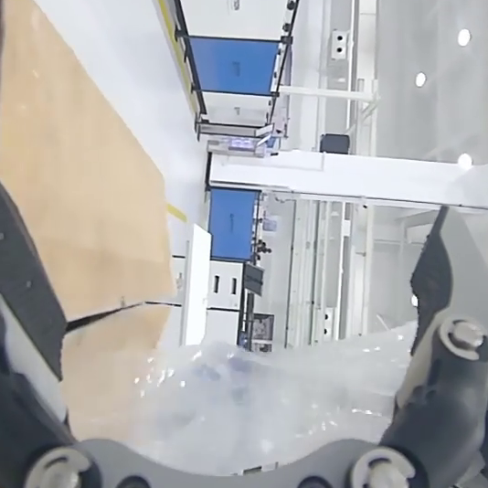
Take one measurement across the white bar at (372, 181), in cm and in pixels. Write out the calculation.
True span ≈ 58.1 cm
Opposite edges: (372, 202), (374, 157)
Apparent span = √((374 − 372)² + (202 − 157)²) = 45 px
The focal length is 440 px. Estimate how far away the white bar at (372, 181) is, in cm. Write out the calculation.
Depth = focal length × true span / apparent span = 440 × 58.1 / 45 = 568.1 cm
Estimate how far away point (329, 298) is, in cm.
692.8
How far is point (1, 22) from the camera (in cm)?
13.7
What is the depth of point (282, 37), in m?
3.911
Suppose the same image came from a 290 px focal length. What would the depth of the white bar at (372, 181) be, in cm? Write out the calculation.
Depth = focal length × true span / apparent span = 290 × 58.1 / 45 = 374.4 cm
